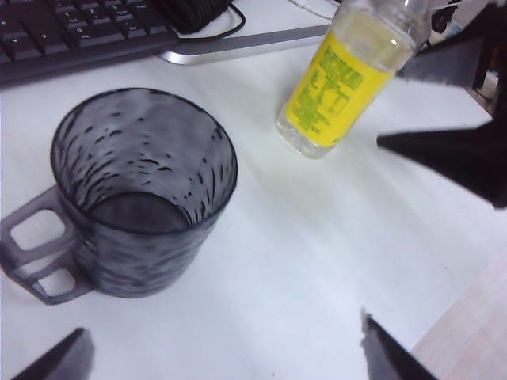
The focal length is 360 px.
Does the dark cup at (145, 164) appear on the left or right relative to the tool tip?
left
What is the two-direction offset between the gripper axis and the bottle at (374, 36)? (Unit: cm)
right: 8 cm, then up: 5 cm
So how far away from us is the dark cup at (145, 164) in this picture? (Unit: cm)
23 cm
Wrist camera view: which way, up or down, to aim the gripper at the black keyboard at (50, 37)?
up
does the tool need to go right to center on the black keyboard at (50, 37)
True or false?
false
How far ahead, along the approach direction, is the bottle at (374, 36) from the gripper fingers? (Unit: cm)
18 cm
